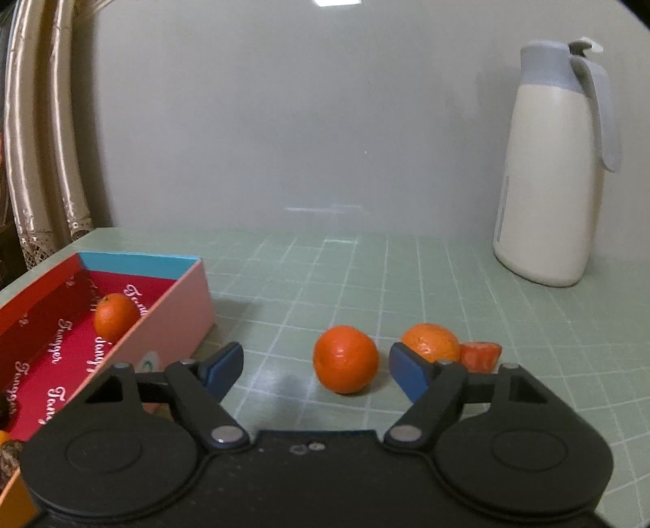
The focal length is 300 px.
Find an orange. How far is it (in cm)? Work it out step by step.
Position in the image: (346, 356)
Edge pixels: (318, 340), (371, 380)
Size in pixels = √((371 - 318)² + (380 - 340)²) = 66 px
Actual size ≈ 3.8 cm
Distance = focal length · actual size / size in pixels = 300 · 3.8 / 66 = 17.3 cm
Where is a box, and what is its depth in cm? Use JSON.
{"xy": [66, 349], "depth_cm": 19.2}
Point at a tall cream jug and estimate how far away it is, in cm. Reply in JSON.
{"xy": [553, 230], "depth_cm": 23.2}
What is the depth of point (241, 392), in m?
0.175
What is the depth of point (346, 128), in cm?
37.2
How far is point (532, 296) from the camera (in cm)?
24.7
